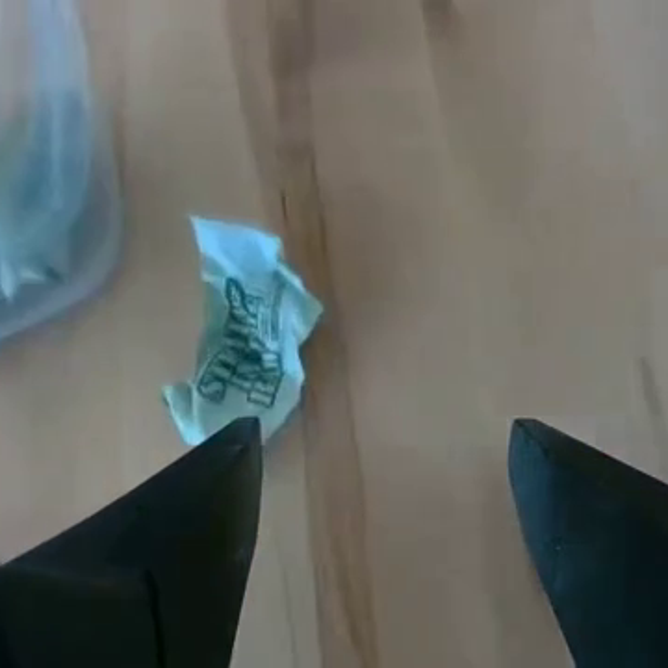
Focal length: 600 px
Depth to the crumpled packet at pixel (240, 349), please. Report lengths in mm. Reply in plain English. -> Its depth is about 139 mm.
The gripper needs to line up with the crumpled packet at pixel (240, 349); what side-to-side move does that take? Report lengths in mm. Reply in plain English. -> Estimate: 32 mm to the left.
